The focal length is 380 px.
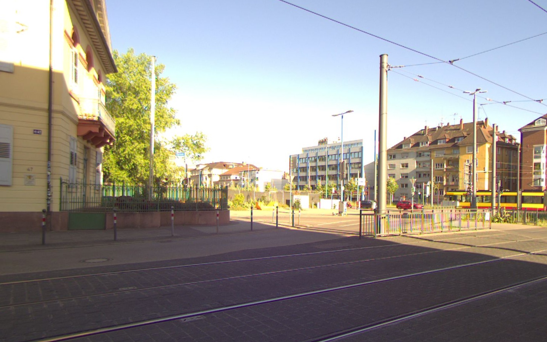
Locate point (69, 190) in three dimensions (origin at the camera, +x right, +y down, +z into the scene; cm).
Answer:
(-860, 81, 1579)

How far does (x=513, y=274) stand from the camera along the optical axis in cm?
683

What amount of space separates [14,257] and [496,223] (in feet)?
67.2

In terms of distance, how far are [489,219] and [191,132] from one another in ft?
152

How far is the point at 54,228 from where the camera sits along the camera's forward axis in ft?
44.7

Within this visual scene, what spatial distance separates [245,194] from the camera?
53.2m

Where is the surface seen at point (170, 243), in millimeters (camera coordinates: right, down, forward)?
(-3041, 2057, 10996)

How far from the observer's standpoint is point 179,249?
9712 millimetres

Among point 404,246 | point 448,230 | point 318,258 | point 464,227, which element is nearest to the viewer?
point 318,258

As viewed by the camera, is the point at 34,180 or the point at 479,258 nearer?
the point at 479,258

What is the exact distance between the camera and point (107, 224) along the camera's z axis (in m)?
14.8

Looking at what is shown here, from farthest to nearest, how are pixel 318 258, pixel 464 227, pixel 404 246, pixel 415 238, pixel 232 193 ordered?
pixel 232 193, pixel 464 227, pixel 415 238, pixel 404 246, pixel 318 258

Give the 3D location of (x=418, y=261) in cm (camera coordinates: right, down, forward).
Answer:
(308, 187, 795)

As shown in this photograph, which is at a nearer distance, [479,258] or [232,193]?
[479,258]

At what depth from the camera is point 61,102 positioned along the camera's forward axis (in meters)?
14.4

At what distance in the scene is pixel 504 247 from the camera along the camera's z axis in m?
10.4

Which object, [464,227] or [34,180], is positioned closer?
[34,180]

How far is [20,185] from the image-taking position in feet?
43.7

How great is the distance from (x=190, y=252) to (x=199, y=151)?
52.7 metres

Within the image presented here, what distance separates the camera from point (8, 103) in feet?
43.4

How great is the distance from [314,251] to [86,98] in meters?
12.8

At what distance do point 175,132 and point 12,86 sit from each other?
149ft

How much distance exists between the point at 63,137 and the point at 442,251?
13894mm
